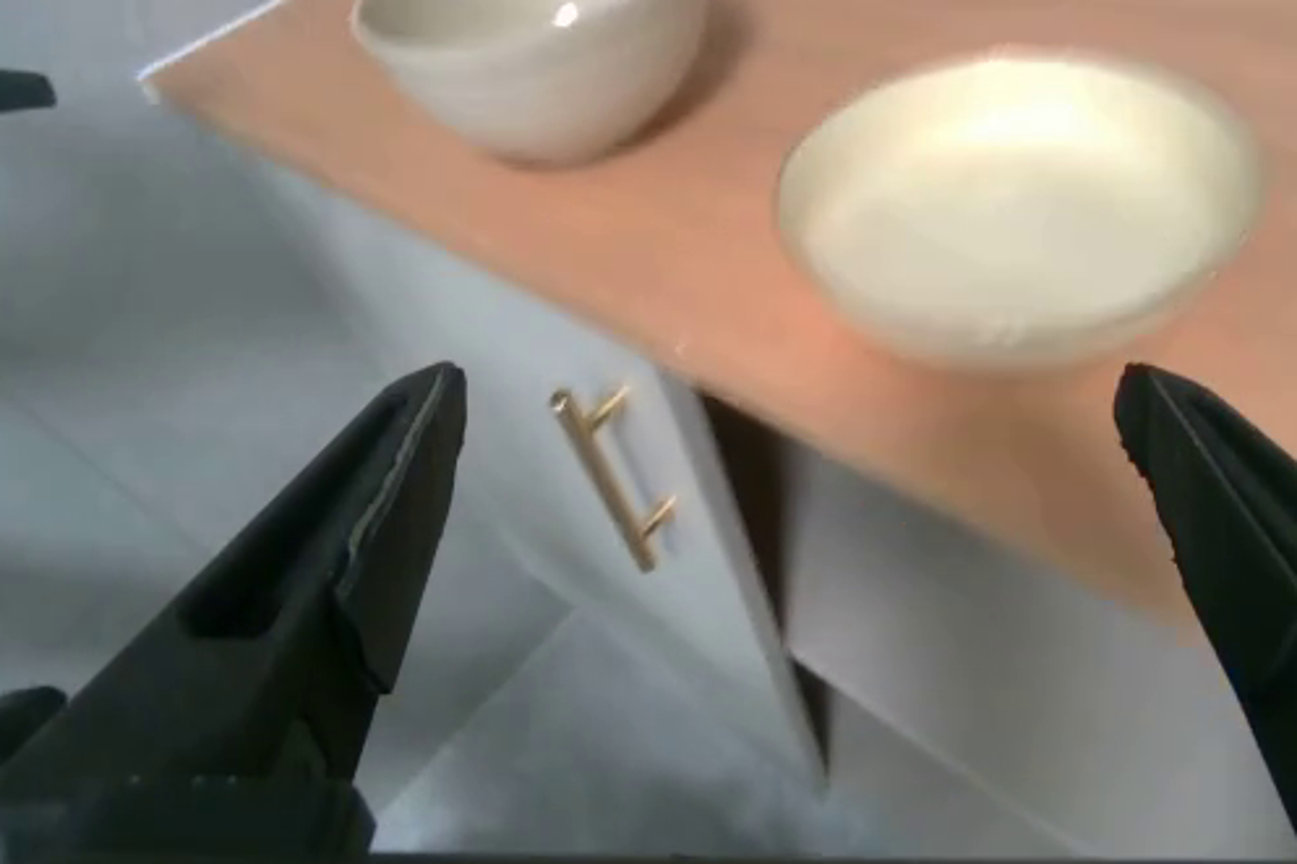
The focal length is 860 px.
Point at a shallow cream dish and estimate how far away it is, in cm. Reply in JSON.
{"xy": [1021, 202], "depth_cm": 30.6}
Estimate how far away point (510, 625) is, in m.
1.065
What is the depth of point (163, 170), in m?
0.568
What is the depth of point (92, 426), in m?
0.611
